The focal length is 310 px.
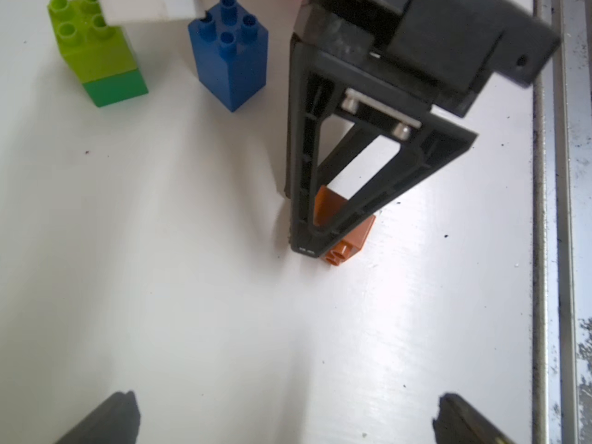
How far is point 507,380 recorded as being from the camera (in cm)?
17.5

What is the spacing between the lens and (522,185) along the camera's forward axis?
0.699 feet

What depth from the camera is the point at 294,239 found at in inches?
6.00

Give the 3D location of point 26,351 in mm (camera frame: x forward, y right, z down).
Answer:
(146, -134, 61)

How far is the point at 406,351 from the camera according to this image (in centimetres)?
17.2

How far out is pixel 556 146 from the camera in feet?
0.736

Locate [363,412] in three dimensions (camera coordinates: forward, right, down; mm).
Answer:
(160, 35, 94)

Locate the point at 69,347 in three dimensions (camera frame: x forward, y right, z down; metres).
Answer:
(0.150, -0.114, 0.059)

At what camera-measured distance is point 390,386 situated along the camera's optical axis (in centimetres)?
16.5

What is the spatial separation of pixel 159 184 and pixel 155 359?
9.0cm

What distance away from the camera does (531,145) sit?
0.224m

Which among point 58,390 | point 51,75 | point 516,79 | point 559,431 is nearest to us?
point 516,79

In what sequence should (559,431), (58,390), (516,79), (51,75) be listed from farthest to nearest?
(51,75) > (559,431) > (58,390) > (516,79)

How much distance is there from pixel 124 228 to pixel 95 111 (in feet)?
0.242

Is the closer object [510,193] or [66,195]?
[66,195]

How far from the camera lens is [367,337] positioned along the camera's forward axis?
6.74 inches

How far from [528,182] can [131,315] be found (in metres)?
0.259

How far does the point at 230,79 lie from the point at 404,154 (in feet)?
0.354

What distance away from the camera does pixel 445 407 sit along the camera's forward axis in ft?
0.292

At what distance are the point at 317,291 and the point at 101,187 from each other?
13.6cm

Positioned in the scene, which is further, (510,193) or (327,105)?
(510,193)

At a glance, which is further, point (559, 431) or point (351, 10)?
point (559, 431)

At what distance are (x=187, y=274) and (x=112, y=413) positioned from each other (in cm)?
9.0
